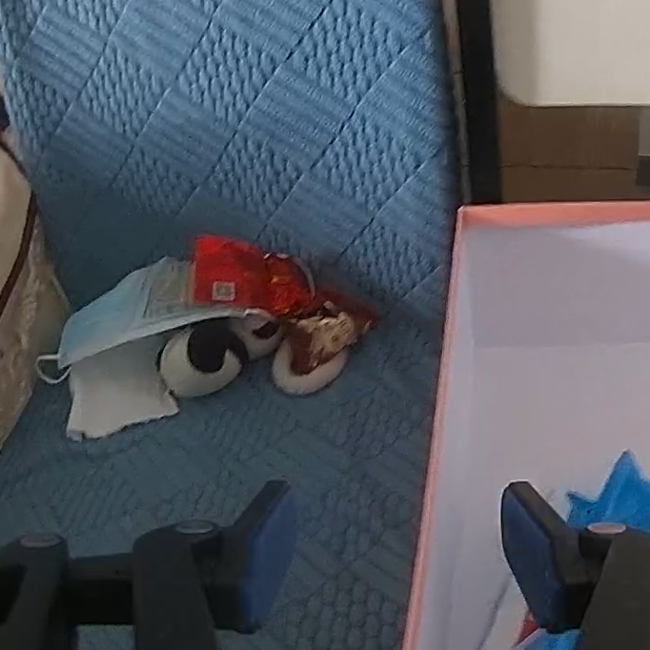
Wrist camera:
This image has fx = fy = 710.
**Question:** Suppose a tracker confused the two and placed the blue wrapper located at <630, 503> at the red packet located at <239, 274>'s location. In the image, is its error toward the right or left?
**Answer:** Left.

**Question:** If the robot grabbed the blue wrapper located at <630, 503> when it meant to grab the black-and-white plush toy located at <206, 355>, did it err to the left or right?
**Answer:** Right.

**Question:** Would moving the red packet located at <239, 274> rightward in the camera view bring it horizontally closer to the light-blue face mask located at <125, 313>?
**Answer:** No.

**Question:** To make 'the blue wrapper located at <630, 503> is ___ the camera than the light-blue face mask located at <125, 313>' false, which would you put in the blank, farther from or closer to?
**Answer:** Farther from.

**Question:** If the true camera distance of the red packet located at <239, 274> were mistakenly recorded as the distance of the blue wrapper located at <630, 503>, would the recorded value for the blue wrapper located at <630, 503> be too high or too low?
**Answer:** Too high.

